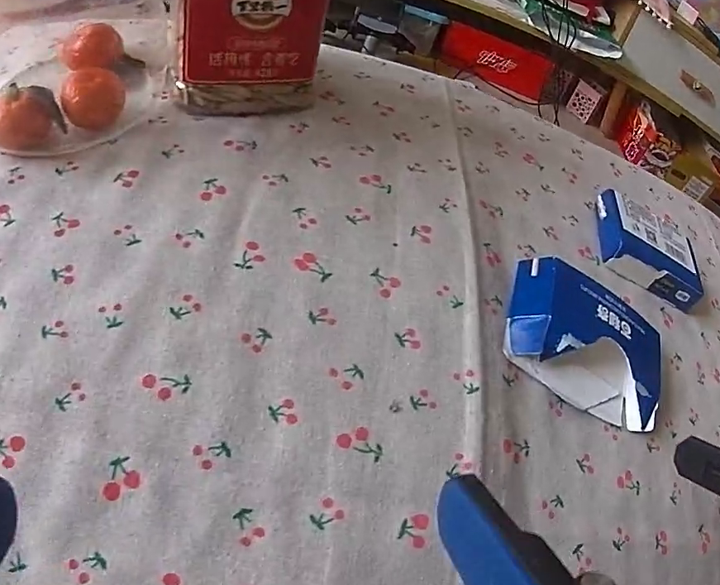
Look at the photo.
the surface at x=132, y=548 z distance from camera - 144 mm
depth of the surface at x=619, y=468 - 233 mm
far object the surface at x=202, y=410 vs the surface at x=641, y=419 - the surface at x=641, y=419
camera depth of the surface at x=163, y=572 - 143 mm
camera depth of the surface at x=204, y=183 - 251 mm
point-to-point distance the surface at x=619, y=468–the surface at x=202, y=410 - 212 mm
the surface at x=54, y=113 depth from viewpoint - 230 mm
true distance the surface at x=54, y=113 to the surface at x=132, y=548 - 226 mm
